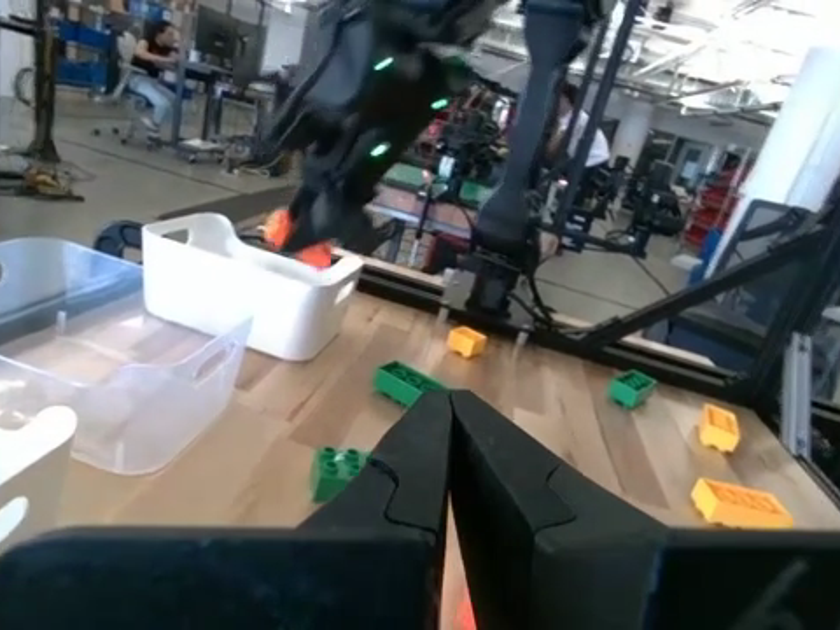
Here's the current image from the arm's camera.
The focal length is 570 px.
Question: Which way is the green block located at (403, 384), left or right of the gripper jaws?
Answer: left

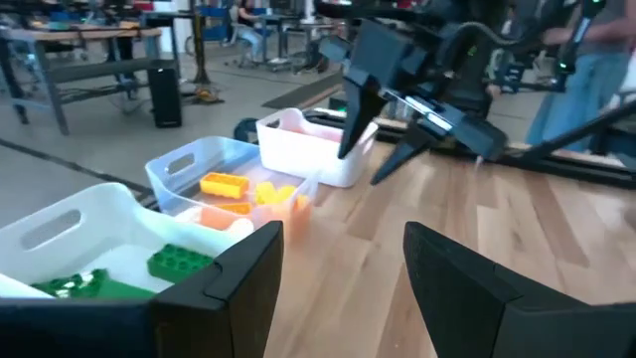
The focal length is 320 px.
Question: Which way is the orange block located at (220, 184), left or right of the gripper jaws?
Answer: left

